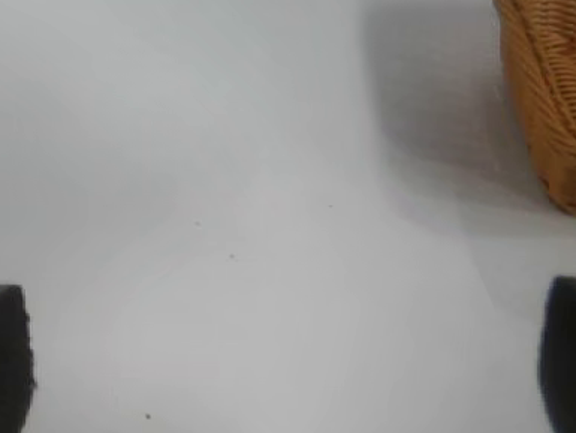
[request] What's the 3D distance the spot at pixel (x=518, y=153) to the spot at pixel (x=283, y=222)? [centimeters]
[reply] roughly 15.8 centimeters
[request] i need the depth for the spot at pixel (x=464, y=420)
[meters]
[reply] roughly 0.384 meters
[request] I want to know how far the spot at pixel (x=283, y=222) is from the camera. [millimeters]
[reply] roughly 447 millimeters
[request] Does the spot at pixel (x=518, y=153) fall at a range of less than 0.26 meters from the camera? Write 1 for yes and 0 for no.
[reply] 0
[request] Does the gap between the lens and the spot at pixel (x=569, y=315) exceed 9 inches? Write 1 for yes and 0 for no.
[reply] 0
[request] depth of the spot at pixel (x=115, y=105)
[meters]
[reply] roughly 0.493 meters
